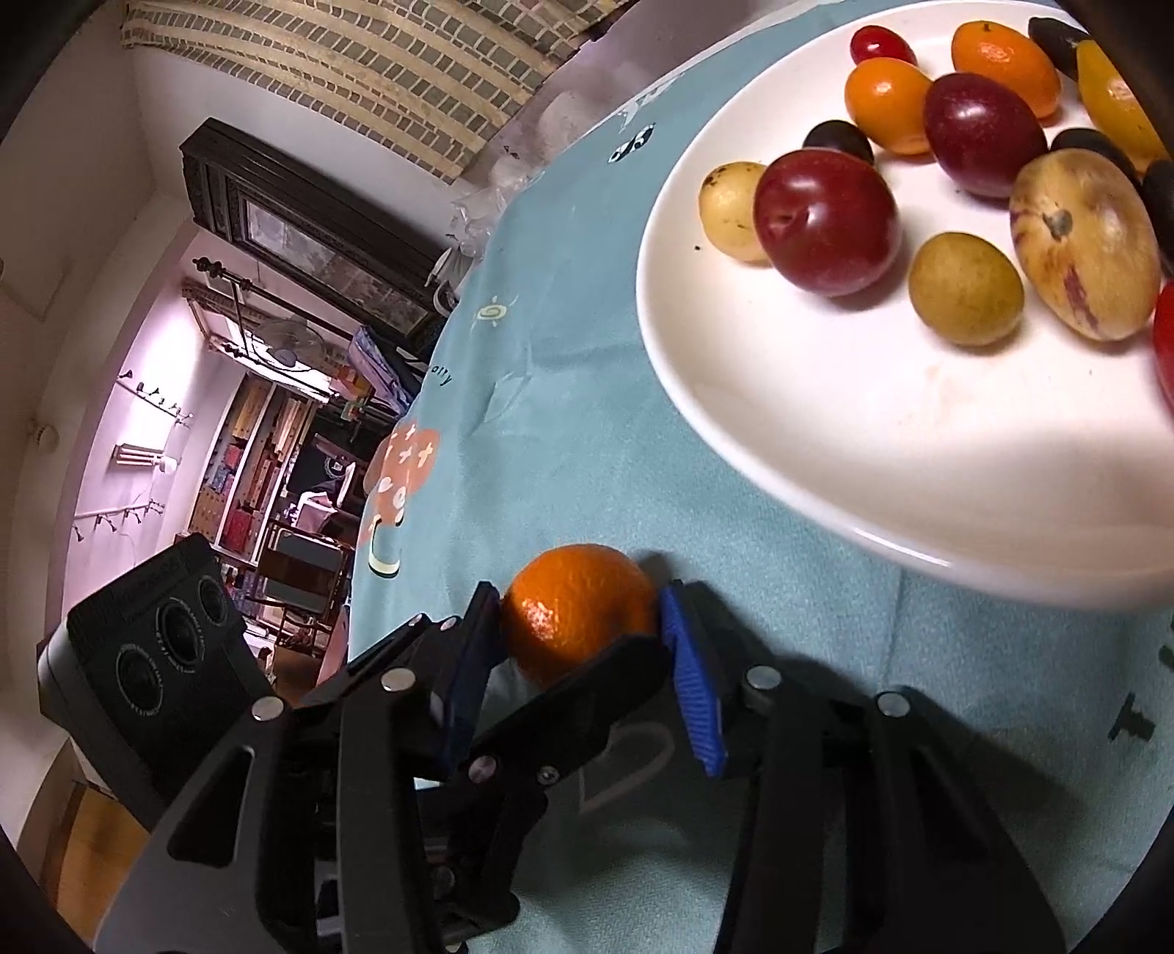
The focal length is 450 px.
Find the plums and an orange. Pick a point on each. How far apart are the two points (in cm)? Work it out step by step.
Plums: at (825, 219), depth ≈ 8.3 cm
Orange: at (579, 613), depth ≈ 10.6 cm
Offset across the image ≈ 11.1 cm
Depth offset = 10.6 - 8.3 = 2.3 cm
Distance = √(offset across the image² + depth offset²) = √(11.1² + 2.3²) = 11.3 cm
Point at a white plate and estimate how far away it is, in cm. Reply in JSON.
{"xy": [843, 410], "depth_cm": 9.6}
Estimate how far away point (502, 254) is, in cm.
42.6
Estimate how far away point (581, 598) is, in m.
0.108
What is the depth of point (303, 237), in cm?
119.5
